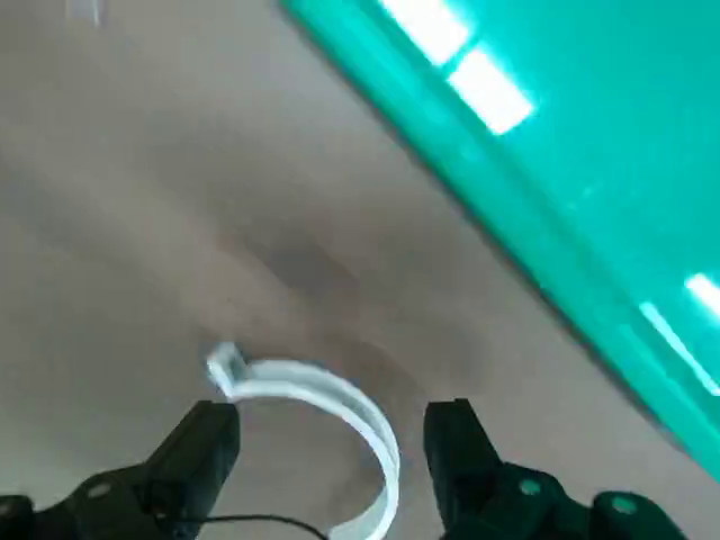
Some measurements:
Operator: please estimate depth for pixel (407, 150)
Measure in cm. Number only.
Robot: 18.1
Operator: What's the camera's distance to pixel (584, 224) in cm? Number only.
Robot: 18.3
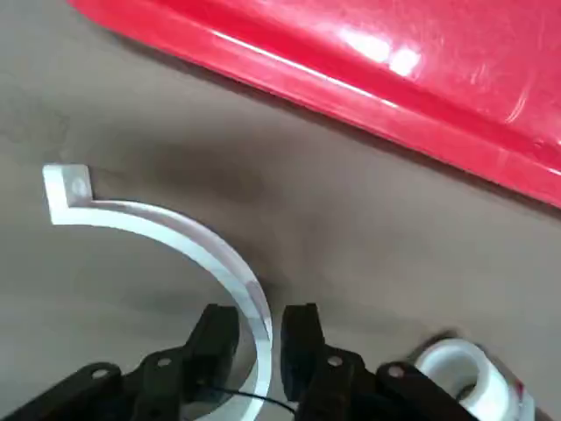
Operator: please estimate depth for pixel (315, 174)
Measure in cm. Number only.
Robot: 16.1
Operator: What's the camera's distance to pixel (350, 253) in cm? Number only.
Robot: 17.5
